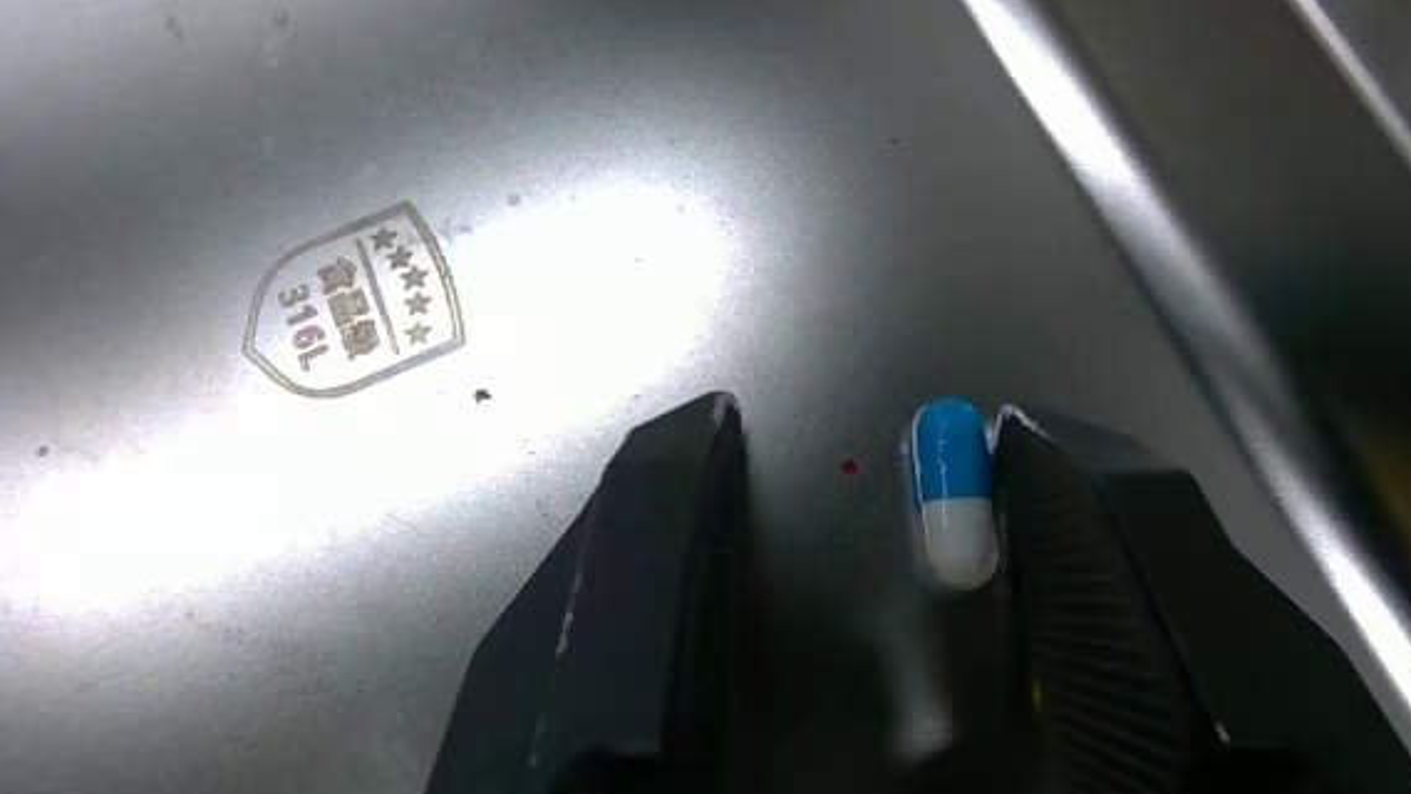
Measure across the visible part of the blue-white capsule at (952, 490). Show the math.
Actual span ≈ 2.0 cm
Edge pixels: (945, 397), (961, 588)
Span in pixels = √((961 - 945)² + (588 - 397)²) = 192 px
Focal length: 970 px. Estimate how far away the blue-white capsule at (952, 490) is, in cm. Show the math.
Depth = focal length · actual span / span in pixels = 970 · 2.0 / 192 = 10.1 cm
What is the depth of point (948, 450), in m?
0.100
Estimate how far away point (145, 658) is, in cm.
9.9
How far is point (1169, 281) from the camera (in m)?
0.113
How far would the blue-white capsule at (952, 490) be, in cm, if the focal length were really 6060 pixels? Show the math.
Depth = focal length · actual span / span in pixels = 6060 · 2.0 / 192 = 63.1 cm
